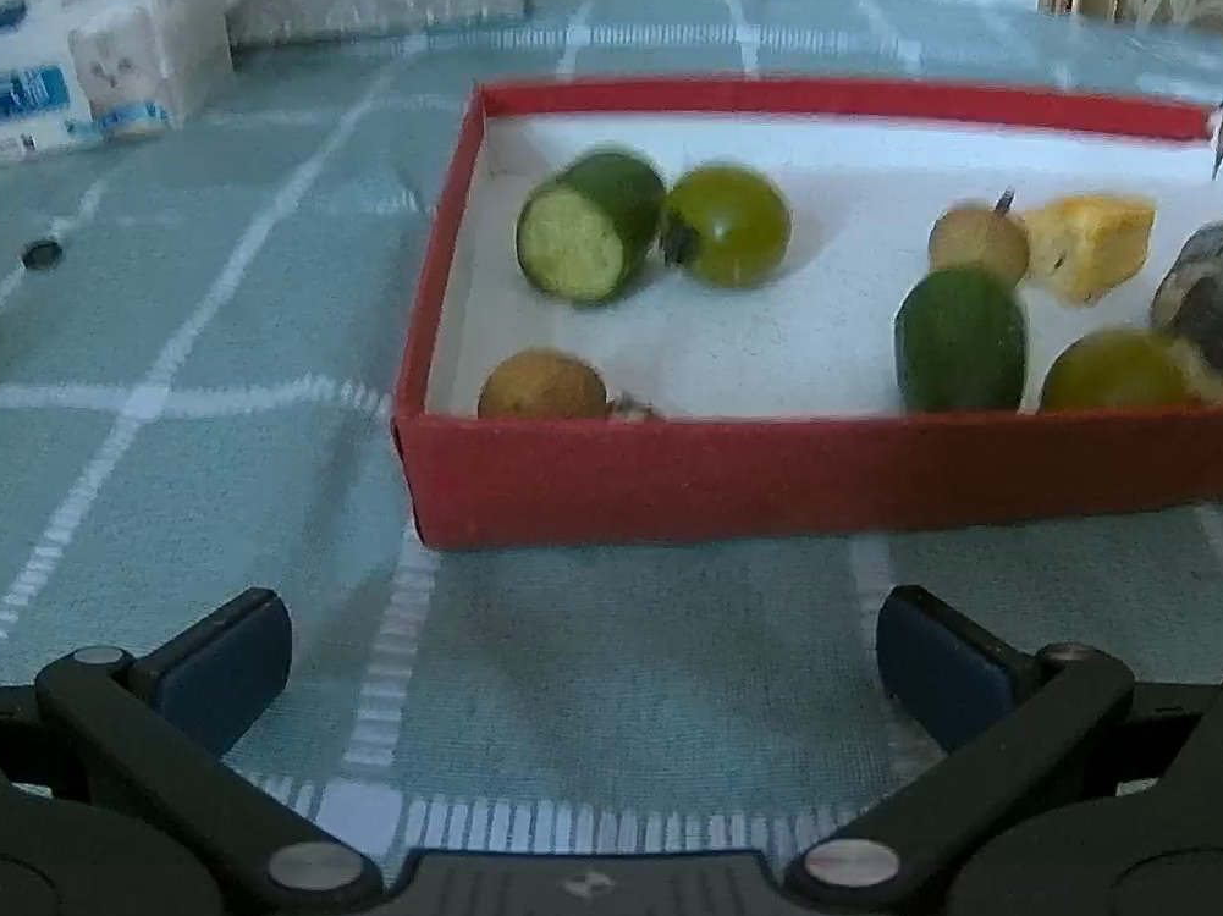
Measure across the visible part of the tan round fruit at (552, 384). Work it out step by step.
True size: about 2.4 cm
Endpoints: (485, 384), (605, 384)
Size in the image = 605 - 485 = 120 px
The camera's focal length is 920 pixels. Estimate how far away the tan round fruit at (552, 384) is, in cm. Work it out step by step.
Distance = focal length * true size / size in the image = 920 * 2.4 / 120 = 18.4 cm
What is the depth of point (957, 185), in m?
0.306
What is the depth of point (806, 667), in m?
0.154
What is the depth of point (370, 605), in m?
0.168
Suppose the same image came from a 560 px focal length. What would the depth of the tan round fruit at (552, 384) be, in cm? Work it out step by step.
Distance = focal length * true size / size in the image = 560 * 2.4 / 120 = 11.2 cm
